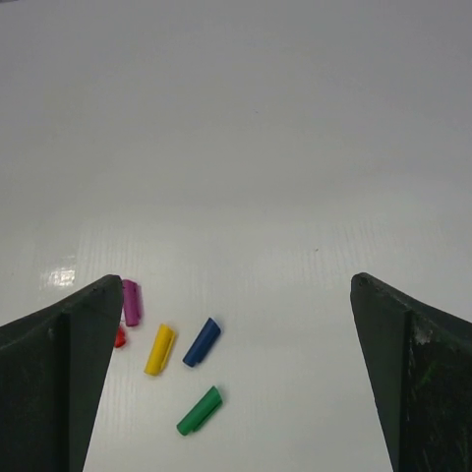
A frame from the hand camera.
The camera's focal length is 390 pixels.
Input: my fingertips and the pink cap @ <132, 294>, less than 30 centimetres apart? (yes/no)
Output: yes
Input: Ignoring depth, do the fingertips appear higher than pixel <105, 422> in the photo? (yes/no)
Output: yes
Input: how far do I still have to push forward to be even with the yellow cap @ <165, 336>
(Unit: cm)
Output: 5.8 centimetres
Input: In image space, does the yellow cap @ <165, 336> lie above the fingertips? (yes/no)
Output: no
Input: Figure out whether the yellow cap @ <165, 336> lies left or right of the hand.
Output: left
